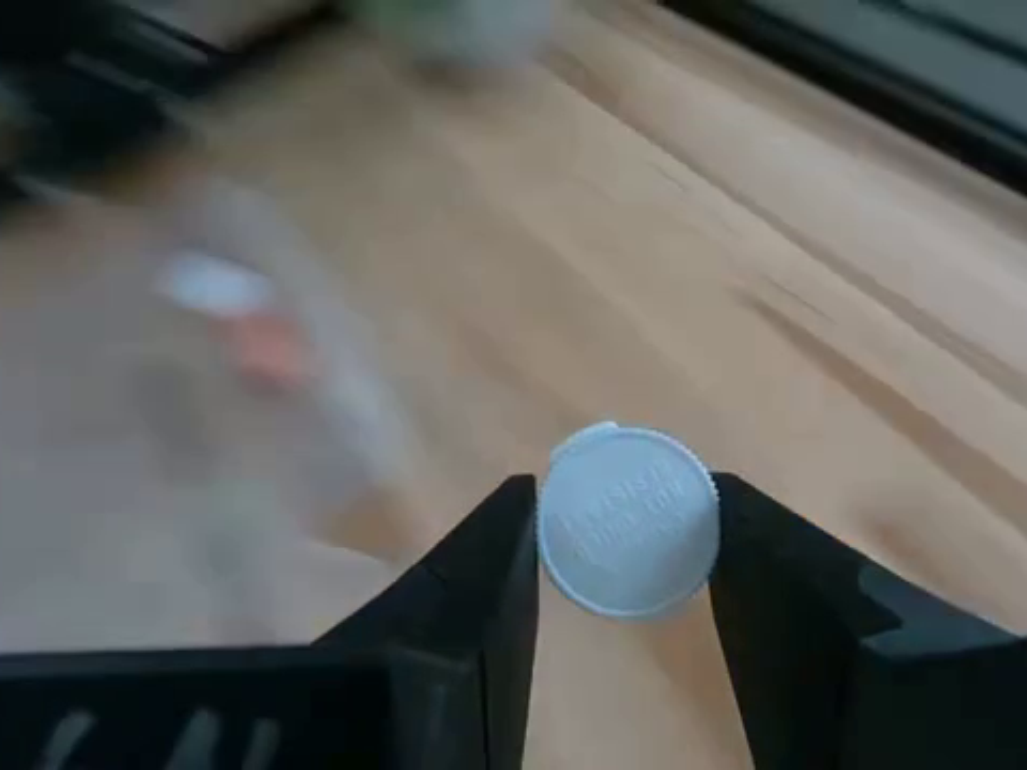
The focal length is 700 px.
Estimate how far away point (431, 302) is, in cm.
36.0
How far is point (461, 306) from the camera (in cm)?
35.4
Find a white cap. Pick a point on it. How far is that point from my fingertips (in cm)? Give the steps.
Where the fingertips would meet: pixel (630, 504), depth: about 10.9 cm
White cap: pixel (627, 512), depth: about 9.1 cm
Ahead = object depth - fingertip depth = 9.1 - 10.9 = -1.8 cm
Right of the fingertips: about -0.2 cm
Down from the fingertips: about -0.2 cm
Straight-line distance = sqrt(ahead^2 + right^2 + down^2) = sqrt((-1.8)^2 + (-0.2)^2 + (-0.2)^2) = 1.8 cm
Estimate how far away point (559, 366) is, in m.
0.321
